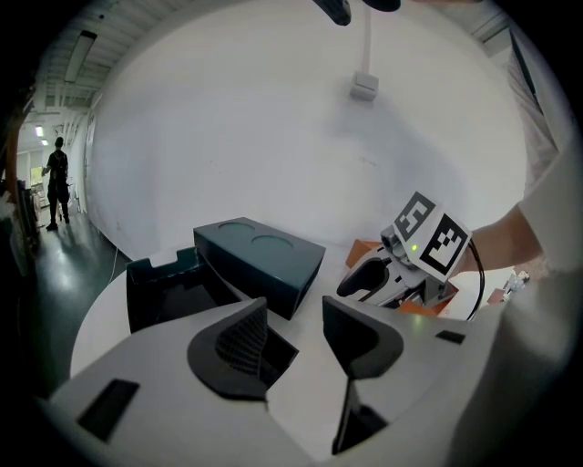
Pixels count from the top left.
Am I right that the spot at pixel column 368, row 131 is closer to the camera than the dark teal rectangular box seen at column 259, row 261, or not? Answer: No
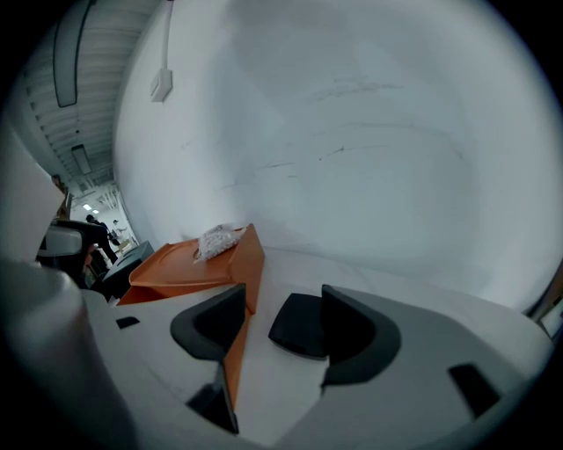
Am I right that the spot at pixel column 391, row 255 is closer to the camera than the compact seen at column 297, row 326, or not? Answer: No
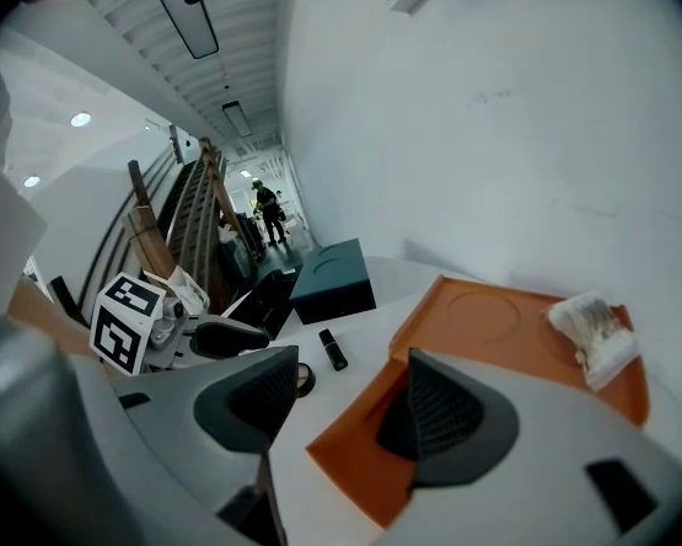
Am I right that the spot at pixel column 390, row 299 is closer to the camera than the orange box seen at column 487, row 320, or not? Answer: No
